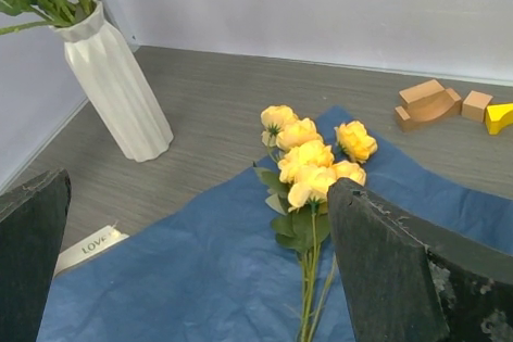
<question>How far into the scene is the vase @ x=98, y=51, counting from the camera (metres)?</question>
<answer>Close to 0.580 m.</answer>
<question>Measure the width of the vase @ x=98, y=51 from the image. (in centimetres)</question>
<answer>7.9 cm wide.</answer>
